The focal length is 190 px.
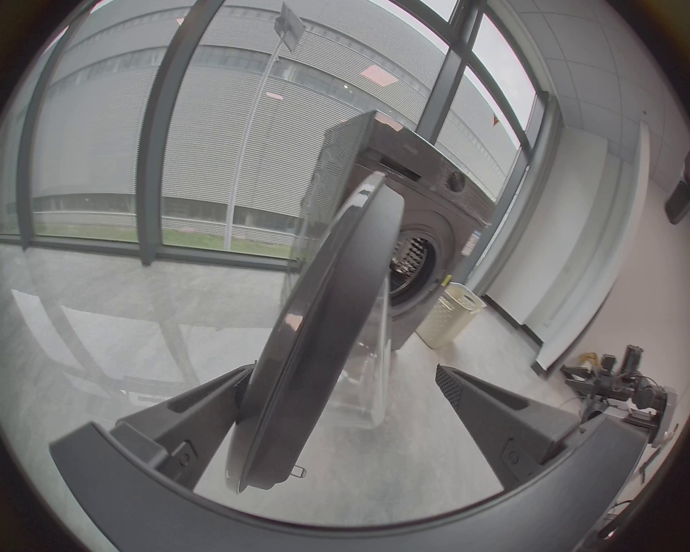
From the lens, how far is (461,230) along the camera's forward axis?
55.7cm

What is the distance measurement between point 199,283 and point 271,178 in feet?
2.25

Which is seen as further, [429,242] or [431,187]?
[429,242]

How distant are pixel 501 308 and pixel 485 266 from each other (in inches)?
30.40

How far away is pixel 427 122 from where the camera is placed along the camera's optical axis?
36.55 inches

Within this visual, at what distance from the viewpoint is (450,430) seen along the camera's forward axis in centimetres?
59.9

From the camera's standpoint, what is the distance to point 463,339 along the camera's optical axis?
1.26 metres

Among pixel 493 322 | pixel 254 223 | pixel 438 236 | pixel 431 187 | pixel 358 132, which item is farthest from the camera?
pixel 493 322

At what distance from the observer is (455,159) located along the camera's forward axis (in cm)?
116.3

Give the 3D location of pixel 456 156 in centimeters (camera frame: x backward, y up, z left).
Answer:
(-114.8, 91.9, -86.4)

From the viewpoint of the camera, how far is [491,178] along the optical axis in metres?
1.42

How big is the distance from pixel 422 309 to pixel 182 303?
1075 mm

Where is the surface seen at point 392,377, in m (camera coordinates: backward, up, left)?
(-0.785, -0.473, -0.222)

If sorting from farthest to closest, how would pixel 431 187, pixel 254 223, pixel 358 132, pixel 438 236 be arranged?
pixel 254 223 → pixel 438 236 → pixel 431 187 → pixel 358 132

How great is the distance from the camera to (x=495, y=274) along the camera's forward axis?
209.3 cm

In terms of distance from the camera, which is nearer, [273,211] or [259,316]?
[259,316]

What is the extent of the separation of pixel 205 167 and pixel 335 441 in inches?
52.64

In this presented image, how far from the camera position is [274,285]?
1049mm

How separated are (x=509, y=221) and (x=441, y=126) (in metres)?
1.53

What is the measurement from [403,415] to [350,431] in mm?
245

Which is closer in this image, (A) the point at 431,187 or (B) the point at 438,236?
(A) the point at 431,187

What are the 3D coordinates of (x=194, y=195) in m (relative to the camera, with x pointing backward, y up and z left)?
(-0.801, 0.440, 0.824)

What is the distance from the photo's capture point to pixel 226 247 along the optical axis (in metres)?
1.04
